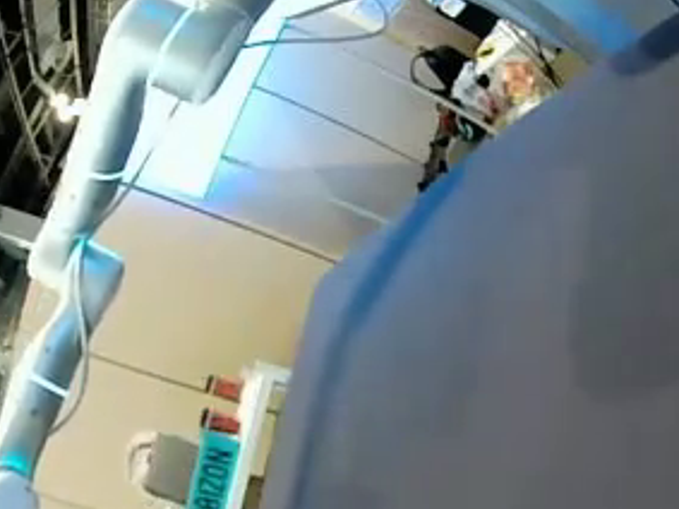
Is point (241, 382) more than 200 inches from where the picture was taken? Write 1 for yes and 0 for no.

0

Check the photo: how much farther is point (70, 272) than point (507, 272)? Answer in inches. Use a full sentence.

In this image, point (70, 272) is behind point (507, 272) by roughly 7 inches.

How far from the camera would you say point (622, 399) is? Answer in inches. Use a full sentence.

The distance from the camera to point (622, 399) comes out to 12 inches.

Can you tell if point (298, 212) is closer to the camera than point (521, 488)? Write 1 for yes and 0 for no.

0

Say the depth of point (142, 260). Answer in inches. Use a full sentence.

The distance from the camera to point (142, 260) comes out to 92 inches.

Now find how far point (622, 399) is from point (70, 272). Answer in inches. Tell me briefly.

The straight-line distance between point (70, 272) and point (622, 399) is 29 inches.

